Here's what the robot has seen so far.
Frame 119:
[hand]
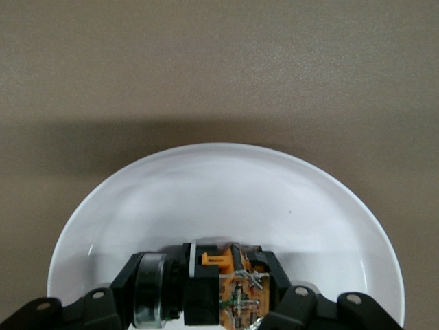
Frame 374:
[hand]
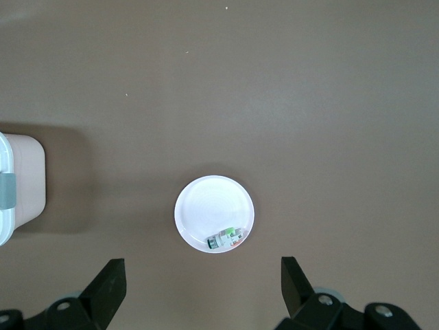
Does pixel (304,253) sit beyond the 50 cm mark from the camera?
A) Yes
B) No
A
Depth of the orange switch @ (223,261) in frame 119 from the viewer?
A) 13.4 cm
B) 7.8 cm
A
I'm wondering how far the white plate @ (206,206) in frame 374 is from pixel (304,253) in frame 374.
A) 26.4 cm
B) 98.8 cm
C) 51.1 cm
A
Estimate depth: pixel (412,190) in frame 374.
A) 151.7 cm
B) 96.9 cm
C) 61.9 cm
C
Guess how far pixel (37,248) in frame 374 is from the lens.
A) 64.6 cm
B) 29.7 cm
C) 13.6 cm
A
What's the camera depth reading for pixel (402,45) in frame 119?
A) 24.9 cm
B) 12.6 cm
B
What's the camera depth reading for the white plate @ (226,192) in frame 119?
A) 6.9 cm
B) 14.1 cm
B
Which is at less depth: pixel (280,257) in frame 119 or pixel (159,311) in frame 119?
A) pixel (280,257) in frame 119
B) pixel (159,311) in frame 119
B
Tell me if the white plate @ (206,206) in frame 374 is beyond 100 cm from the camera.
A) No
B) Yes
A
